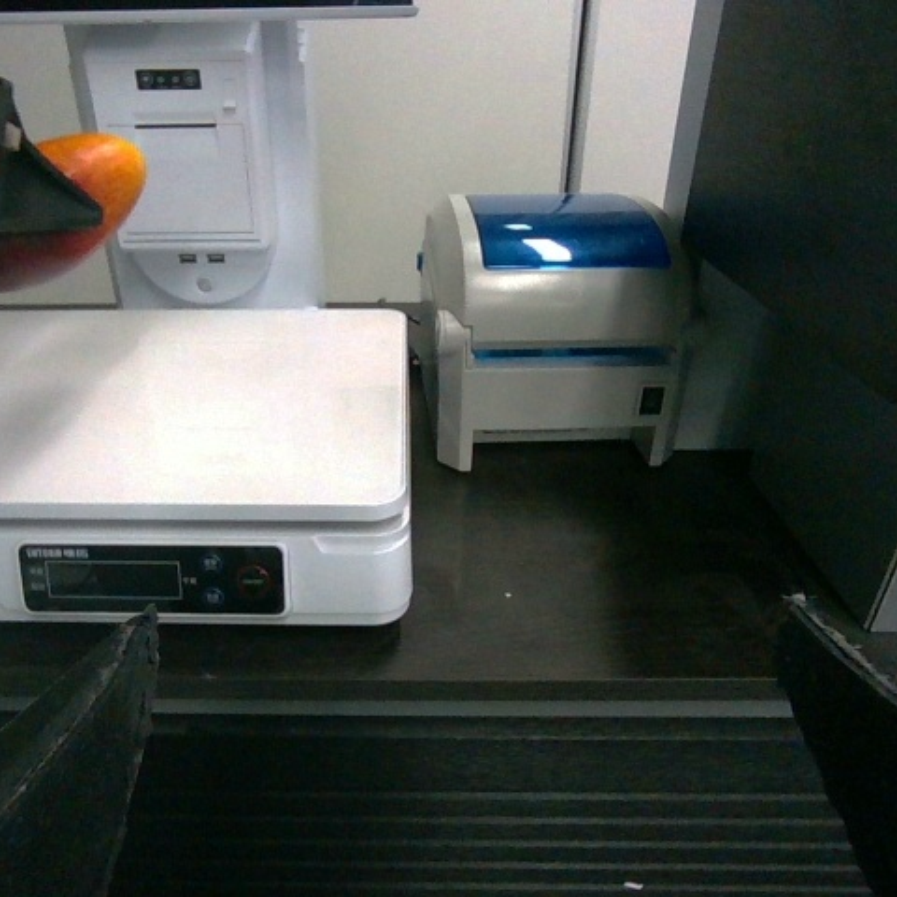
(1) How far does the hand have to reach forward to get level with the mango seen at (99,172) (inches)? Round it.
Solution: Approx. 12 in.
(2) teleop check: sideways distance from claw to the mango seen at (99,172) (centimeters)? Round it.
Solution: 15 cm left, approximately.
